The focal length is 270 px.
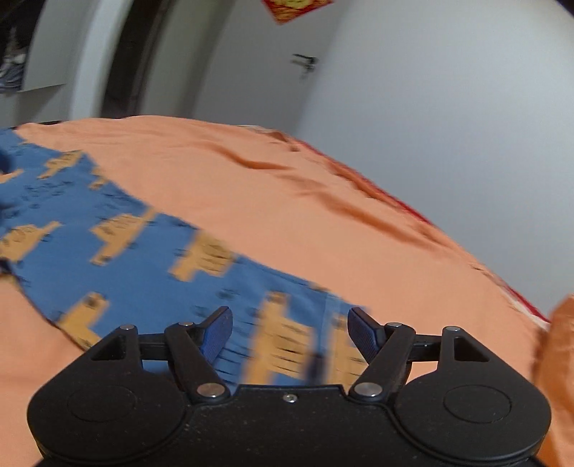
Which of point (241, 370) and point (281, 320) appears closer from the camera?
point (241, 370)

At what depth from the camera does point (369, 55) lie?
1.452 meters

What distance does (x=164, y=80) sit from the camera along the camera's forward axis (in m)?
2.708

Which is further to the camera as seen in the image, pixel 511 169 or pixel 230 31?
pixel 230 31

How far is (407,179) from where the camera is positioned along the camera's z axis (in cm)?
156.2

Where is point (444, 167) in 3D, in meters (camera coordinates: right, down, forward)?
(0.946, -0.507, 1.400)

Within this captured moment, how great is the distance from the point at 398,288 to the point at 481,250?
1.432 m

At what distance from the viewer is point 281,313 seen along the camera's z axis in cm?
21.2

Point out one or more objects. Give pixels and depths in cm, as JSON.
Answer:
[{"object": "pants", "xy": [144, 259], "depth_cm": 19.8}]

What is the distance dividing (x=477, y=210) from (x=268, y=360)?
1.655m

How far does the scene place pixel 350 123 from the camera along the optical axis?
1689 millimetres

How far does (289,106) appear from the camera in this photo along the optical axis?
1.848 m

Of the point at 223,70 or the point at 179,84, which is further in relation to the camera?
the point at 179,84

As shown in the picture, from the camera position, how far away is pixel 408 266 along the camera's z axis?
0.428 meters

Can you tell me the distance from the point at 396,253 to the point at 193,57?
3741 mm

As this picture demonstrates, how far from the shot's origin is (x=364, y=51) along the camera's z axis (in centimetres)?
146.1

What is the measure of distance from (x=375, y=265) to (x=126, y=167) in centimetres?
40.4

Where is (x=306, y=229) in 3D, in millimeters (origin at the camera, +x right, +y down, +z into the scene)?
(22, -30, 389)
